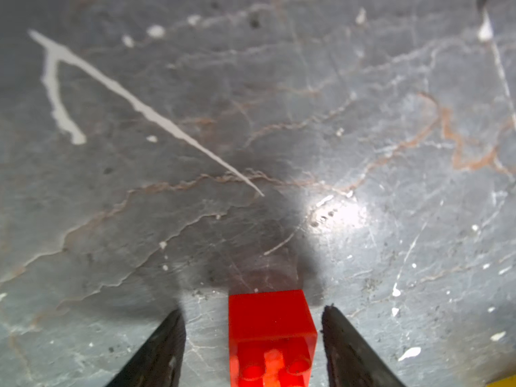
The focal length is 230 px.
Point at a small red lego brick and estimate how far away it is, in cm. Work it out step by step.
Location: (273, 335)
Edge pixels: (229, 349), (314, 349)
Size in the image = 314 - 229 = 85 px
True size ≈ 3.1 cm
Depth = focal length × true size / size in the image = 230 × 3.1 / 85 = 8.4 cm
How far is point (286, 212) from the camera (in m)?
0.080
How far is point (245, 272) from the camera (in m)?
0.089
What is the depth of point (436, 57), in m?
0.065
